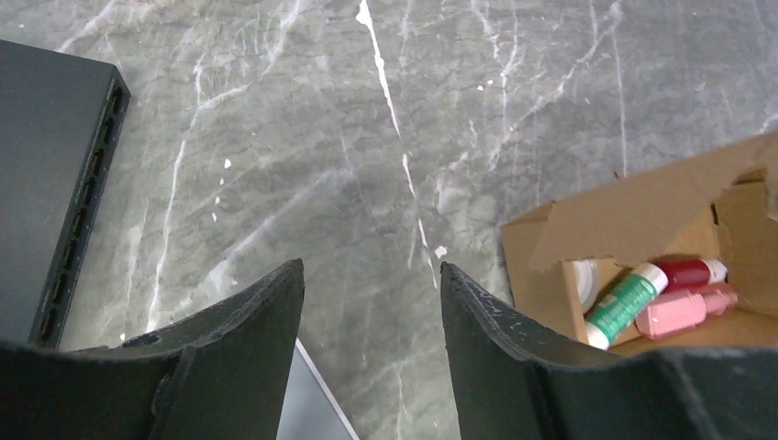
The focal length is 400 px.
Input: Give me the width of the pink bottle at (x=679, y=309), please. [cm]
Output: 2.5 cm
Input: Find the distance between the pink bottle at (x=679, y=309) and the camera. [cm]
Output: 24.8 cm
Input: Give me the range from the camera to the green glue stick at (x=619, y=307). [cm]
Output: 23.2 cm
